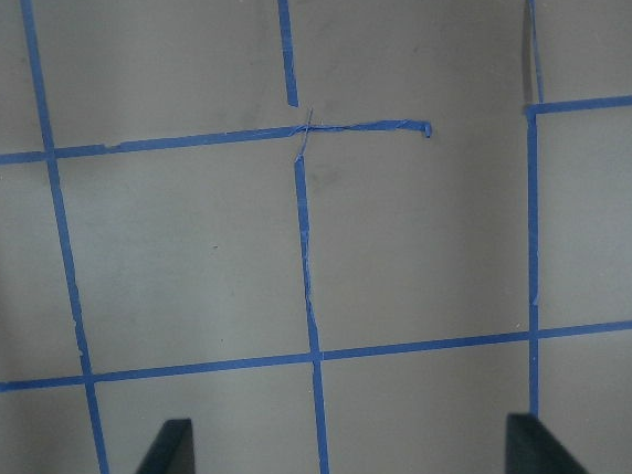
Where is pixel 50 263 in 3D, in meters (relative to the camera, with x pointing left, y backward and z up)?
(0.273, -0.520, -0.027)

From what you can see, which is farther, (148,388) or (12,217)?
(148,388)

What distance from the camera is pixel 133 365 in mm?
543

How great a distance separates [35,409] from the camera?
0.545 m

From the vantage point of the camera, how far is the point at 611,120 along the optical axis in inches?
20.64

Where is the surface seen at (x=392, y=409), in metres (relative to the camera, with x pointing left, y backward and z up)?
(-0.085, -0.566, -0.191)

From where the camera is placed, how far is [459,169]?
1.724ft

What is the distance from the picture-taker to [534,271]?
0.547 meters

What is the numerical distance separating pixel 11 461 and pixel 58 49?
44.2 centimetres

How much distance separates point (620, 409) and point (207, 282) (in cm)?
48.2

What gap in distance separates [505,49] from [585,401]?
0.392 metres

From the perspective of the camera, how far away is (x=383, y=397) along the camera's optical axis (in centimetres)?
56.3

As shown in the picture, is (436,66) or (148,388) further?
(148,388)

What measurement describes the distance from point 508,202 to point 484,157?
0.178 feet

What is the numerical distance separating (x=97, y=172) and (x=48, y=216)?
6.8 centimetres

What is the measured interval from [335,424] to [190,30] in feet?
1.431

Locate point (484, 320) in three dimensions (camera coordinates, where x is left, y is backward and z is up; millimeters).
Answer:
(-181, -554, -90)

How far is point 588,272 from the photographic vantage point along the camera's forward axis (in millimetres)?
550

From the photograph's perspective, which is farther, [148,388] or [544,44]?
[148,388]

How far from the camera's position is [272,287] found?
0.537 meters

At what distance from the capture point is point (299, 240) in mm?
530
